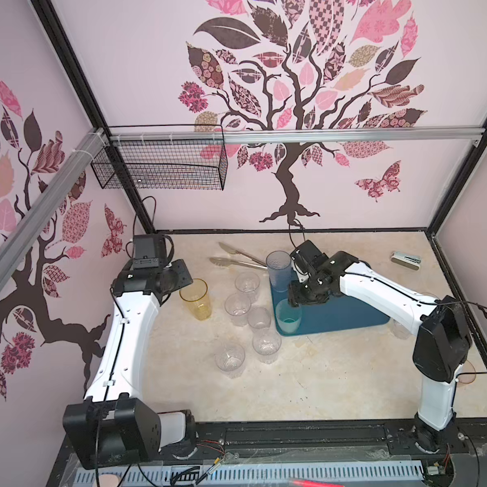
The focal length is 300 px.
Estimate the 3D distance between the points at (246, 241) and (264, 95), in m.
0.544
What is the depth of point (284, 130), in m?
0.940
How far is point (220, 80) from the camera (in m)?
0.827
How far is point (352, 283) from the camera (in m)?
0.594
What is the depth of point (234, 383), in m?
0.853
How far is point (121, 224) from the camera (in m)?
1.053
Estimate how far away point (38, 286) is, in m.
0.689
